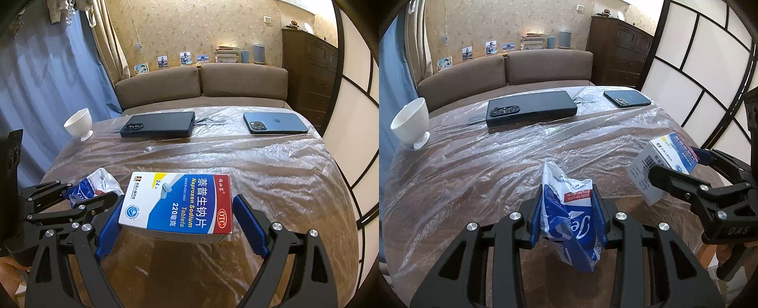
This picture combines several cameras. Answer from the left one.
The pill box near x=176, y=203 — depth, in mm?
approximately 92 millimetres
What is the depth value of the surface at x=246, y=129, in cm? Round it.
approximately 25 centimetres
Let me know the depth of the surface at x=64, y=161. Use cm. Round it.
approximately 28 centimetres
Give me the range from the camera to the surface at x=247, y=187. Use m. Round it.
approximately 0.17 metres
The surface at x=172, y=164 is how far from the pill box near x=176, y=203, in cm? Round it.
approximately 13 centimetres
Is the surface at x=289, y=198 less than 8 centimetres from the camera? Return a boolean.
false
